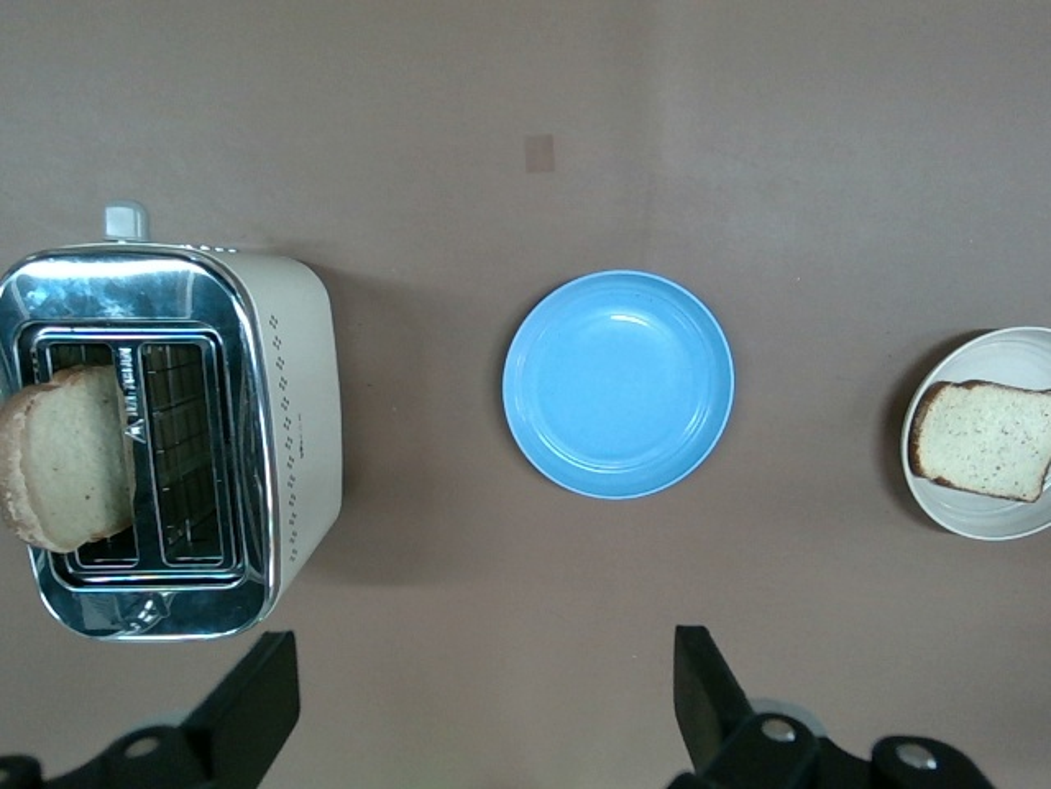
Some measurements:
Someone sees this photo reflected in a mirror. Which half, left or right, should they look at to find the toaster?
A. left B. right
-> B
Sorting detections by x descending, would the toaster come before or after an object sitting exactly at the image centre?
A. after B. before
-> A
